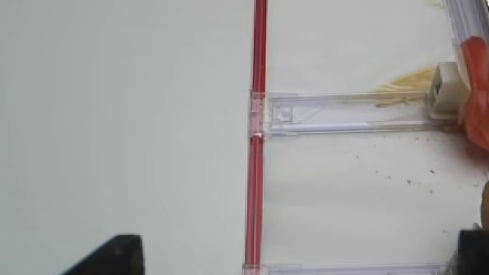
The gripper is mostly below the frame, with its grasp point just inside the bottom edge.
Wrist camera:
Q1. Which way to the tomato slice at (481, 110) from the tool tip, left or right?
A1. Right

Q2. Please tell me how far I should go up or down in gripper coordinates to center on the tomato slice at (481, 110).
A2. 0.037 metres down

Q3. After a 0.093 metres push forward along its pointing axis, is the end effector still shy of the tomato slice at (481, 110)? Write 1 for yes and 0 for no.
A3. 1

